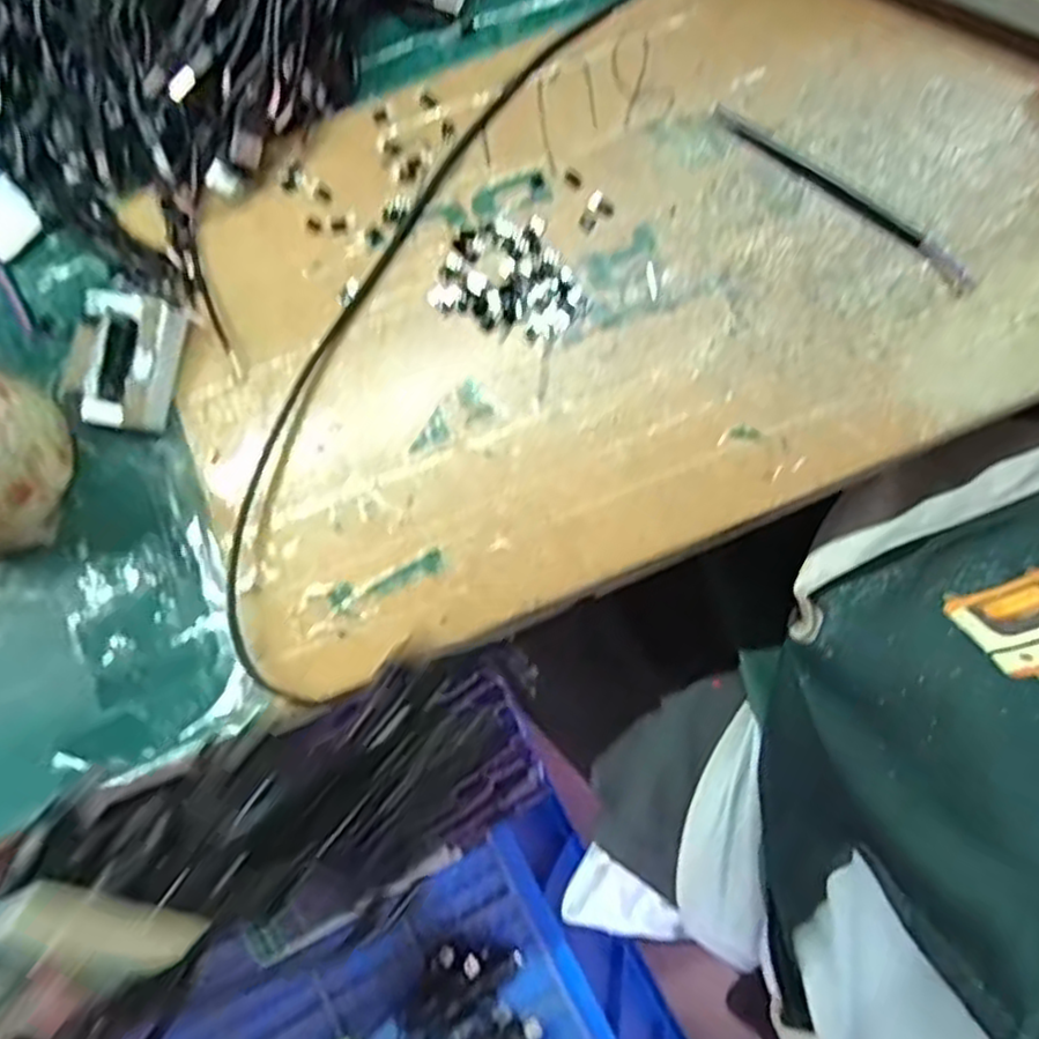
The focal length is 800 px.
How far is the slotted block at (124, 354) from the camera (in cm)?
36.1
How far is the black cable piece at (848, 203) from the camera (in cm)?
37.5
